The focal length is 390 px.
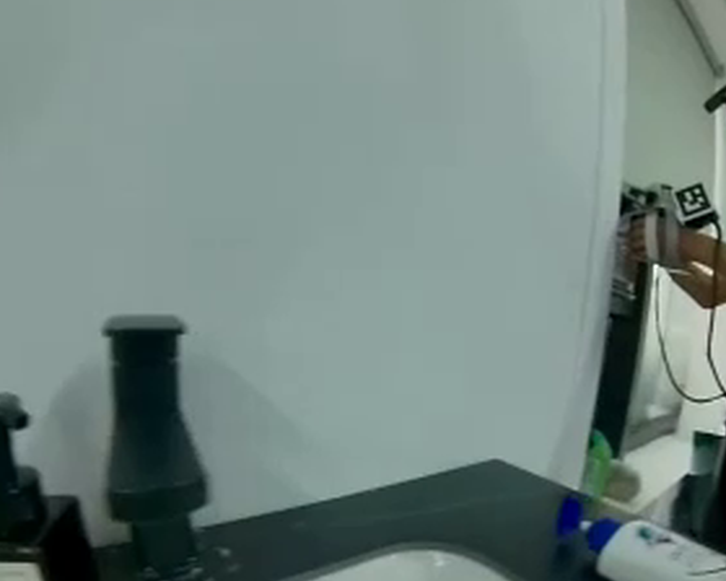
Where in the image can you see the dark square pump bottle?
[14,558]

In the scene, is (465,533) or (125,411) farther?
(465,533)

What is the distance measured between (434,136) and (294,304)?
239 mm

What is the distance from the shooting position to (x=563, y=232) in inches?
21.87

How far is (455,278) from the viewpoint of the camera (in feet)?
1.466

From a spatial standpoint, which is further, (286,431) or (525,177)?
(525,177)

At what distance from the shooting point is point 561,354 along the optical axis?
21.76 inches

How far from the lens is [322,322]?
36.7 cm

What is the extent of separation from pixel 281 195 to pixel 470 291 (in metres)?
0.235

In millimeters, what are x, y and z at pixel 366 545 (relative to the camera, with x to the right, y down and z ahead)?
(-6, 207, 279)

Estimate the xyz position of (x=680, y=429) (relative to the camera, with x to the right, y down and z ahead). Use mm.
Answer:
(1682, 658, 1545)

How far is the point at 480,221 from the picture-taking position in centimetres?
46.7

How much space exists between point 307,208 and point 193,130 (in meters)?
0.112

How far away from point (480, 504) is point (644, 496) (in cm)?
100.8

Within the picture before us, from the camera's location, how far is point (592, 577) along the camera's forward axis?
0.685 feet

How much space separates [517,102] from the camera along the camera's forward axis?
503 millimetres

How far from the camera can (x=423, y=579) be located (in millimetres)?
263
